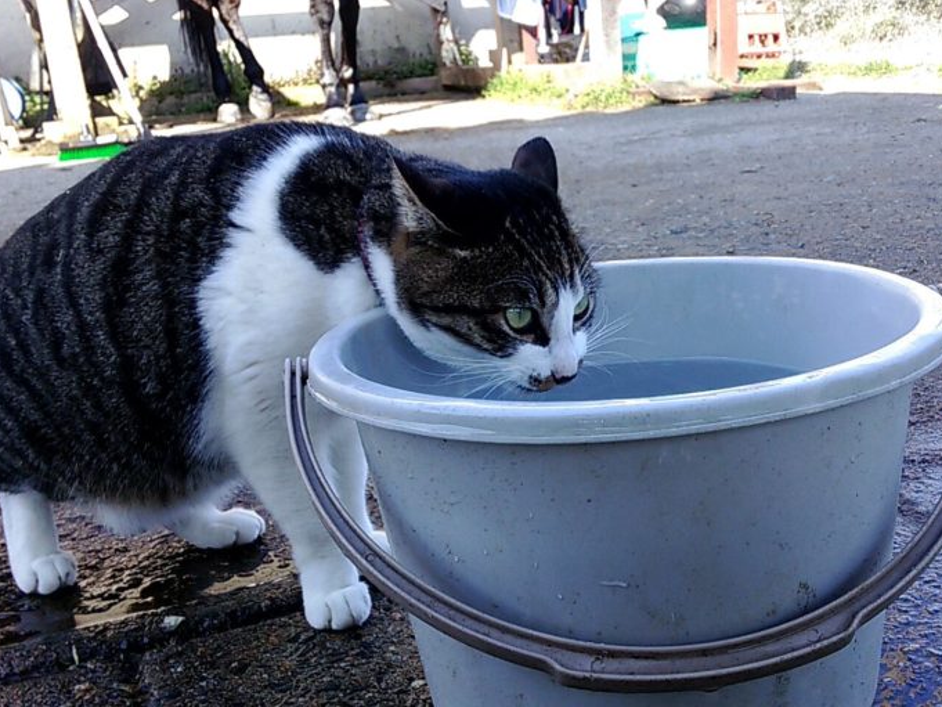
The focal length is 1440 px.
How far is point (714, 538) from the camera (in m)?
0.631
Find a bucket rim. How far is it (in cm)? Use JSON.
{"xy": [648, 410], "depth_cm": 59.0}
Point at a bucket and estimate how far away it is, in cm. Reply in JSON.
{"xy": [659, 490], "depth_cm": 61.6}
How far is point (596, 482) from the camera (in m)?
0.615
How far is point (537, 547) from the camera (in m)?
0.638
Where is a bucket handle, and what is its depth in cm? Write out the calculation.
Pixel: (663, 659)
Edge pixels: (368, 580), (941, 545)
Apparent size = √((941 - 368)² + (580 - 545)²) = 574 px
True size ≈ 25.2 cm
Depth = focal length · true size / apparent size = 1440 · 25.2 / 574 = 63.2 cm
